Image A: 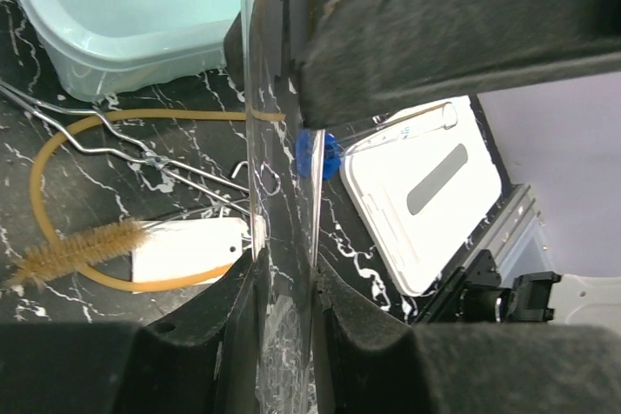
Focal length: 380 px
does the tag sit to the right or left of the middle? left
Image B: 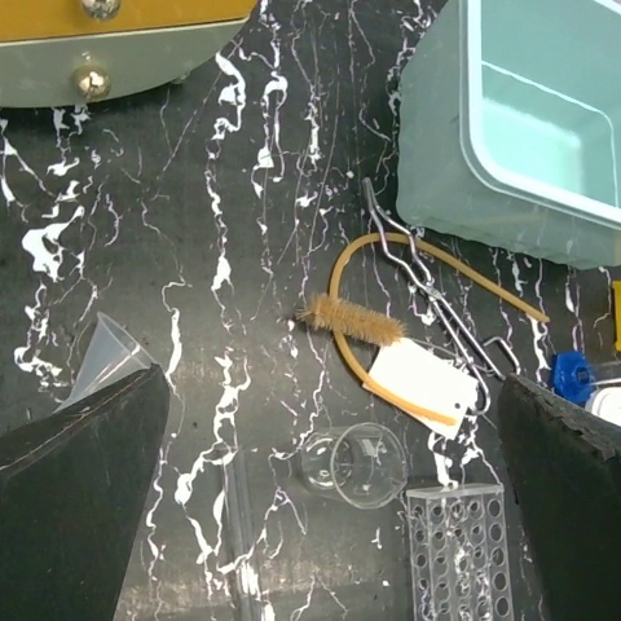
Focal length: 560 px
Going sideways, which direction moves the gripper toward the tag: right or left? right
